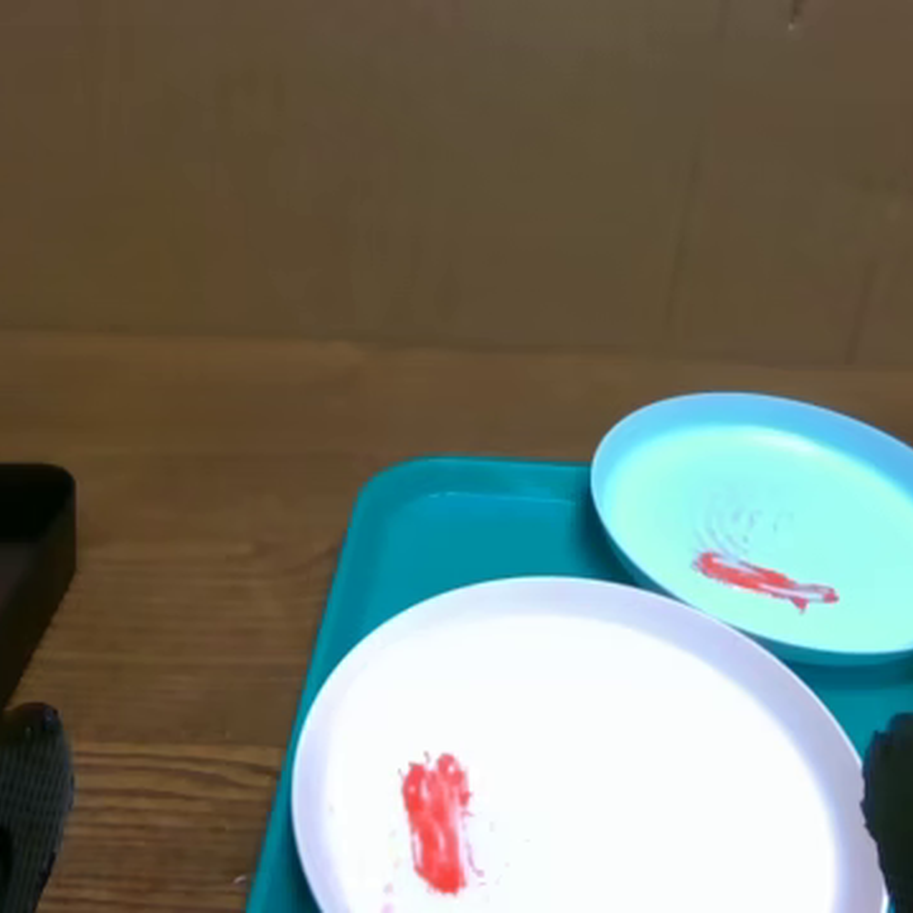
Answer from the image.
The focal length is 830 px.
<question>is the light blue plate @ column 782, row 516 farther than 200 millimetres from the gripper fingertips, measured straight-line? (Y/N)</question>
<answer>Y</answer>
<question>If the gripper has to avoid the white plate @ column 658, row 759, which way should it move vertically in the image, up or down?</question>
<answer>Up</answer>
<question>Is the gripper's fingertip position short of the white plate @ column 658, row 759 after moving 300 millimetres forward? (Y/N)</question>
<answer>N</answer>
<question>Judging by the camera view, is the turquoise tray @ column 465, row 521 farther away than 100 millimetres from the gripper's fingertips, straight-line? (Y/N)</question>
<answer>Y</answer>
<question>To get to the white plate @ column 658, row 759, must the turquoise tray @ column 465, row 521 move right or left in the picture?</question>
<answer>Right</answer>
